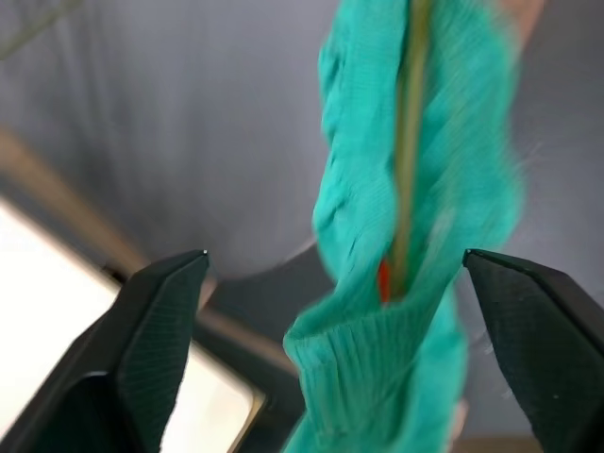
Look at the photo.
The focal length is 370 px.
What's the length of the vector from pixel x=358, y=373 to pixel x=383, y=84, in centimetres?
approx. 9.5 centimetres
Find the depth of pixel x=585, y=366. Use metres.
approx. 0.064 metres
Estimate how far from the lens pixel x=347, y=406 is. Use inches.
approx. 4.2 inches
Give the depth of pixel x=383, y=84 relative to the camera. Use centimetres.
approx. 12.9 centimetres
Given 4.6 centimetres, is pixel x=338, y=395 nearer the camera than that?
no
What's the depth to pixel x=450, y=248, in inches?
approx. 4.6 inches
